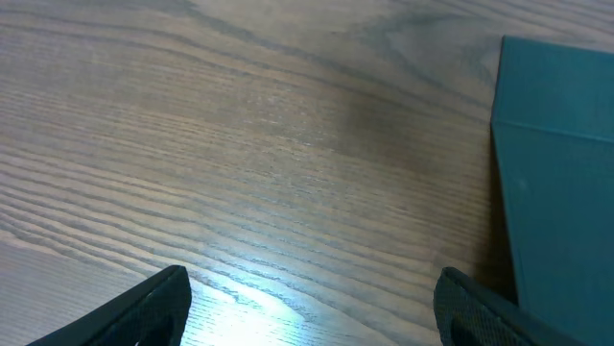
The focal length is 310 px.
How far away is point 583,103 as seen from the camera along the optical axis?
26.4 centimetres

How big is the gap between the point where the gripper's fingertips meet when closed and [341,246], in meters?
0.169

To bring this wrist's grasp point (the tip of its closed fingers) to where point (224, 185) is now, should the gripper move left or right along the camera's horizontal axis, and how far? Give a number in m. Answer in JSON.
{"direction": "left", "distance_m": 0.072}

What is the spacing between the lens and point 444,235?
0.845ft

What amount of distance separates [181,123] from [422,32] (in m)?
0.229

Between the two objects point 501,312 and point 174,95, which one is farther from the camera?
point 174,95

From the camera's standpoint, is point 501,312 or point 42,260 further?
point 42,260

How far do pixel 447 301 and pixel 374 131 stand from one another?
0.196 m

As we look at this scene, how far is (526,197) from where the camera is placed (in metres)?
0.255

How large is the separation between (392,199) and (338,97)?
0.326 ft

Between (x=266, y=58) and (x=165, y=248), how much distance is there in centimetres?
18.8

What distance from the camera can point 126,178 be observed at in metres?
0.272

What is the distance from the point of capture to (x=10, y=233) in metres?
0.272

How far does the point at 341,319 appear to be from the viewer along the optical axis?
25.4 centimetres

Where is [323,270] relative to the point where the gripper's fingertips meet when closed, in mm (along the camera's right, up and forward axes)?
(13, -47, 163)

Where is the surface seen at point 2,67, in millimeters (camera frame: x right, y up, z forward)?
(-285, 98, 287)

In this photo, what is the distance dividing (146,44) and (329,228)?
0.773 ft

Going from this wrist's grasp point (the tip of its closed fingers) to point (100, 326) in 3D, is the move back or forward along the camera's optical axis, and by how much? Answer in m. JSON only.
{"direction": "back", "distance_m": 0.036}

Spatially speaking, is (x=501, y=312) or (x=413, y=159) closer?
(x=501, y=312)

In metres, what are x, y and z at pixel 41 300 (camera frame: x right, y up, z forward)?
(-0.230, -0.109, 0.265)

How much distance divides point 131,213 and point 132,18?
0.181 metres

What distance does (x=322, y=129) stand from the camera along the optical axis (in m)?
0.271

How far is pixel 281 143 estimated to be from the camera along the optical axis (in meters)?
0.271

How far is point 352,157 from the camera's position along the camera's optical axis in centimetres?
26.7

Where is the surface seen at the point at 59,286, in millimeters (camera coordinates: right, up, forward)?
(-216, -97, 265)
